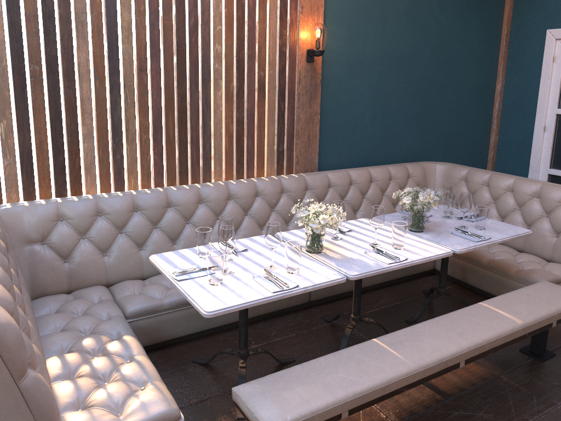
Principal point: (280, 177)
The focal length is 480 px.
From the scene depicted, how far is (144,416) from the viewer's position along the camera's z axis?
77.8 inches

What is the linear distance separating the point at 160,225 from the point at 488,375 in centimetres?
229

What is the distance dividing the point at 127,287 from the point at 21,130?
121 cm

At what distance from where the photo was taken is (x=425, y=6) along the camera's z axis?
15.6ft

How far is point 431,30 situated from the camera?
4.84 meters

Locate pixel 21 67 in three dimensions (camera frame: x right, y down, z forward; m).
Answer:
(-1.61, -0.68, 3.02)

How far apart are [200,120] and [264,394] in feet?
7.41

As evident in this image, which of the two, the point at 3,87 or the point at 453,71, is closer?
the point at 3,87

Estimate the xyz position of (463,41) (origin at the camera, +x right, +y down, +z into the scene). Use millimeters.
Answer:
(1934, -1439, 5116)

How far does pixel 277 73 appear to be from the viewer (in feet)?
13.1

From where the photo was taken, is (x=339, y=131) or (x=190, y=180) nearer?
(x=190, y=180)

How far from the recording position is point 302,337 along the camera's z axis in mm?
3179

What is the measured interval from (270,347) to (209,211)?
1092 mm

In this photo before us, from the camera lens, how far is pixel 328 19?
13.7 ft

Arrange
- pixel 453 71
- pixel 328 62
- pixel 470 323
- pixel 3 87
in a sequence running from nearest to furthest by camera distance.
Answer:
pixel 470 323 < pixel 3 87 < pixel 328 62 < pixel 453 71

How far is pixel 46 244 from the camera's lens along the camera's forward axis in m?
3.06

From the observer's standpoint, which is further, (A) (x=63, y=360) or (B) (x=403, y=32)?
(B) (x=403, y=32)

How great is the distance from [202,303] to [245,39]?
2.33 metres

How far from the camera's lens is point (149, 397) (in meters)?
2.06

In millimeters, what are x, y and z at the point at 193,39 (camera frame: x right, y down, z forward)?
(-640, -1014, 3549)

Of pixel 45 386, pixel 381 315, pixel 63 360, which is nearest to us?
pixel 45 386

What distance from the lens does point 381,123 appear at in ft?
15.5

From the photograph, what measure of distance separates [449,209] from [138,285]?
2.30 metres
